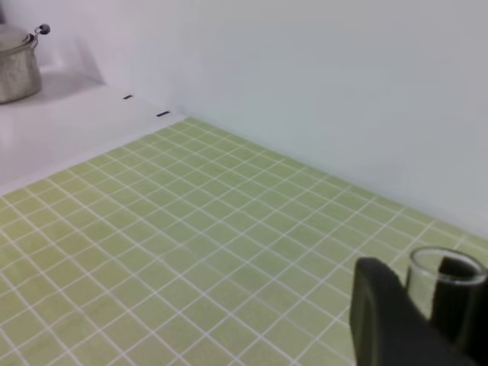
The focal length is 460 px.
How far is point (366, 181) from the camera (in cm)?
75.7
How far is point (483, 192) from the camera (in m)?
0.631
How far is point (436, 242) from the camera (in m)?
0.645
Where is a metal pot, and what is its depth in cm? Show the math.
Position in the image: (15, 62)
Endpoints: (25, 30), (25, 97)
Apparent size = 97 - 30 = 67 px
True size: about 16.9 cm
Depth = focal length * true size / apparent size = 460 * 16.9 / 67 = 116.0 cm
